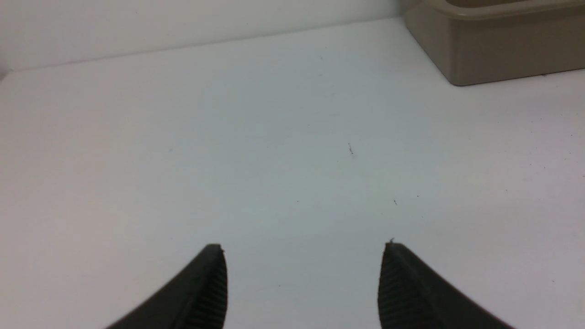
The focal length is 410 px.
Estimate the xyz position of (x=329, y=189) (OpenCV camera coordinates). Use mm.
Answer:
(28, 16, 337)

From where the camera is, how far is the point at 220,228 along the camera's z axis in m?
0.318

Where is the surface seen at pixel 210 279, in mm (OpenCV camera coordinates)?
(-20, 26, 97)

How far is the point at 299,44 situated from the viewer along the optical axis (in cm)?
52.8

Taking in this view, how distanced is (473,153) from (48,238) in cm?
35.4

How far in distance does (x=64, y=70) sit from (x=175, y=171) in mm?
279

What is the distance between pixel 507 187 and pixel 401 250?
25.2cm

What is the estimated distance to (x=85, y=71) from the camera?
1.725 feet

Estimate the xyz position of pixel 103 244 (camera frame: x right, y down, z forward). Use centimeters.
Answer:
(-14.6, 5.7, 31.7)

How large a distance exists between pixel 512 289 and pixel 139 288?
24.5cm

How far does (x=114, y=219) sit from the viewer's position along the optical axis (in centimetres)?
33.5

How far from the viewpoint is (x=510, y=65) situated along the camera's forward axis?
1.326 feet

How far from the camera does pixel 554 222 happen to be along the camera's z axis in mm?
295

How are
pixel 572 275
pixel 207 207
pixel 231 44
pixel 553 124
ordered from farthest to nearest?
pixel 231 44 → pixel 553 124 → pixel 207 207 → pixel 572 275

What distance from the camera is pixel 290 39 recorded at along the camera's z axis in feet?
1.774

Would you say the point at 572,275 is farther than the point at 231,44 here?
No

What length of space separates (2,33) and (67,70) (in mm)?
88

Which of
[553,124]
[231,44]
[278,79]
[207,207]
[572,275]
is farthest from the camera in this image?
[231,44]

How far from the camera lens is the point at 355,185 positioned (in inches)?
13.31

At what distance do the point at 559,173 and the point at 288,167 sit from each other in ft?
0.714

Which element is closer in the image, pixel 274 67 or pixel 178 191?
pixel 178 191

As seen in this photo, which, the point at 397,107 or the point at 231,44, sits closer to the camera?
the point at 397,107

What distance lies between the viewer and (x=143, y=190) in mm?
357
